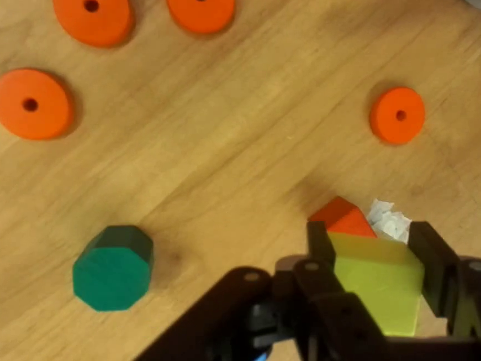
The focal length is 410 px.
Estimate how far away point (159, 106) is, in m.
0.23
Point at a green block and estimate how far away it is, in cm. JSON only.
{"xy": [112, 268], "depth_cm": 21.1}
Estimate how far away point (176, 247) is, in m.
0.26
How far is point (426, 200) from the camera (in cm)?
29.7
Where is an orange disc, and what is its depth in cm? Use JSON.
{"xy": [33, 108], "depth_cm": 21.3}
